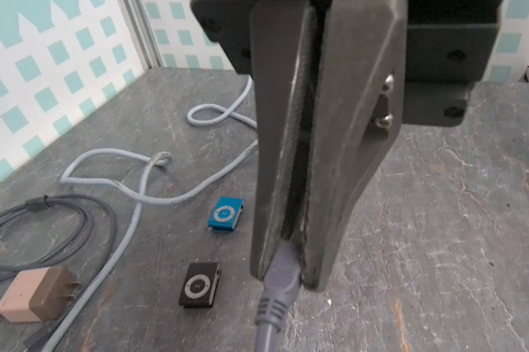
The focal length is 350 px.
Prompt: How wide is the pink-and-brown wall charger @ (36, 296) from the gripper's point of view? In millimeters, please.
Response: roughly 54 mm

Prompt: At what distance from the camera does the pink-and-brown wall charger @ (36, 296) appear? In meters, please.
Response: roughly 0.306 m

